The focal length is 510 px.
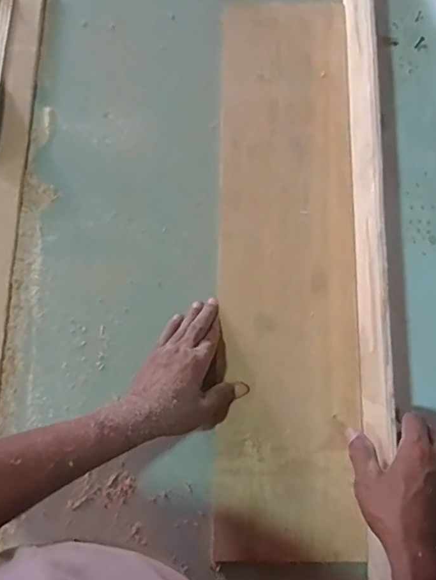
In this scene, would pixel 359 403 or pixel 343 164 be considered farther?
pixel 343 164

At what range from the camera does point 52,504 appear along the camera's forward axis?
0.571 m

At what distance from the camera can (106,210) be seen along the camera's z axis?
677 millimetres

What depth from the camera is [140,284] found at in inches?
25.18

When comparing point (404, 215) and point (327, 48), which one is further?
point (327, 48)

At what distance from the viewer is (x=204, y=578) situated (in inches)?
21.05

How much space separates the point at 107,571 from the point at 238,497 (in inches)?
9.02

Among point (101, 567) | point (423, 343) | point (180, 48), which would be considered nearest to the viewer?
point (101, 567)

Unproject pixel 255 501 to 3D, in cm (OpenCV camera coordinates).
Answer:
(4.2, 23.6, 55.2)

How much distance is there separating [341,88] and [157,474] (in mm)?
557

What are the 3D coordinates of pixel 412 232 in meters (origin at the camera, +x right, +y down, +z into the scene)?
(0.246, -0.071, 0.636)

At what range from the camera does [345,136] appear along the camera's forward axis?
2.267ft

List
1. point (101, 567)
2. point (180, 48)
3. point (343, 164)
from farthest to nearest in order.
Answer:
point (180, 48) > point (343, 164) > point (101, 567)

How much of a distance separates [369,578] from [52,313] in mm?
476

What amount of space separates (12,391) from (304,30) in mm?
620

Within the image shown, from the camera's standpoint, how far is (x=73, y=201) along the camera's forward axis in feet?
2.246

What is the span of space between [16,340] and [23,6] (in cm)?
47.6

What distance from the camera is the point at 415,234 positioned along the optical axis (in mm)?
635

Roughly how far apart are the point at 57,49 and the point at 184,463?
0.583 meters

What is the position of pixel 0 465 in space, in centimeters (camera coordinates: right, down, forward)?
(-16.7, 13.6, 39.9)

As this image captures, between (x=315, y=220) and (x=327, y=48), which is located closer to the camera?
(x=315, y=220)

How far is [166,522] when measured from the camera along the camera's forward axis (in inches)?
21.94

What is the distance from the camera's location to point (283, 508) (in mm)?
547
